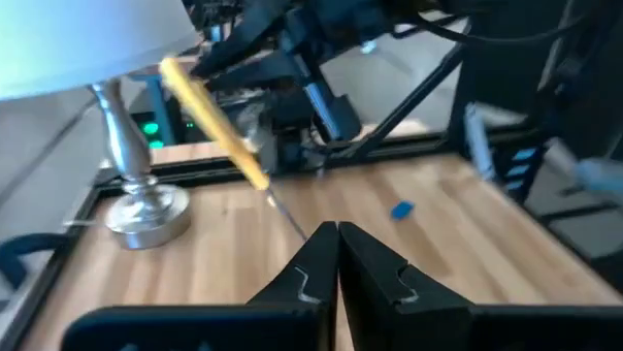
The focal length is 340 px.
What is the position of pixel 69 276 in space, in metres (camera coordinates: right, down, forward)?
(-0.346, 0.144, 0.472)

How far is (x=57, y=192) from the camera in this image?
2155 mm

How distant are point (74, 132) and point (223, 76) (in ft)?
10.871

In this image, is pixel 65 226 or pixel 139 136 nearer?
pixel 139 136

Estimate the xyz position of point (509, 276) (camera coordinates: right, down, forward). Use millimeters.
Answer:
(271, 138, 451)

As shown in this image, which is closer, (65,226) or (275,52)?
(275,52)

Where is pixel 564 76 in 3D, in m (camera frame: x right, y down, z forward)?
(0.525, -0.204, 0.686)

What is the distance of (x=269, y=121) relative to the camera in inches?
24.69

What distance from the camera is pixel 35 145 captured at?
2706 mm

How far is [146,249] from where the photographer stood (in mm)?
514

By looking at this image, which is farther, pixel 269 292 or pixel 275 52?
pixel 275 52

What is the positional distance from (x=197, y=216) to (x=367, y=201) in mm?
300

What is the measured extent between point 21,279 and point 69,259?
0.067 m

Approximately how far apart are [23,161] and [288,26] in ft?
10.150

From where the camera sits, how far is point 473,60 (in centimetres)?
61.9

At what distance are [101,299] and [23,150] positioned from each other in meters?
3.008

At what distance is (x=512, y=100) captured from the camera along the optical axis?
0.710 m

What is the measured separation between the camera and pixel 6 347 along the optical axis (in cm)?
37.2

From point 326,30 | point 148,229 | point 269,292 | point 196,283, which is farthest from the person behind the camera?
point 148,229

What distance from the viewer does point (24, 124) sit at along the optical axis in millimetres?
3039

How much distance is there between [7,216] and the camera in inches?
77.13

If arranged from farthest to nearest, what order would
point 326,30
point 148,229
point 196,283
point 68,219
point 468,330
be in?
point 68,219 → point 148,229 → point 196,283 → point 326,30 → point 468,330

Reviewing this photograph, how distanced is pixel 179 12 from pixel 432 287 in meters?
0.436
